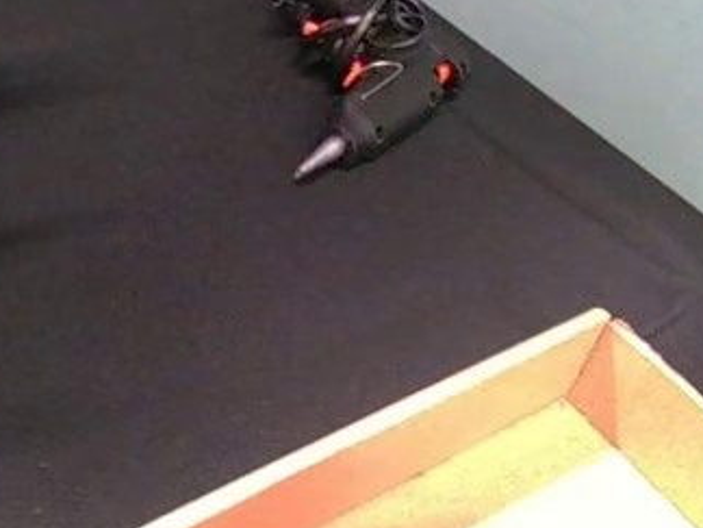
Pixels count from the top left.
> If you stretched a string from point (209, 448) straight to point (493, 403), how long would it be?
89 millimetres.
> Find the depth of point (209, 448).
264 millimetres.
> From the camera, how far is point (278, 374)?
291 millimetres.
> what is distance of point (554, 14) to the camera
785 millimetres.
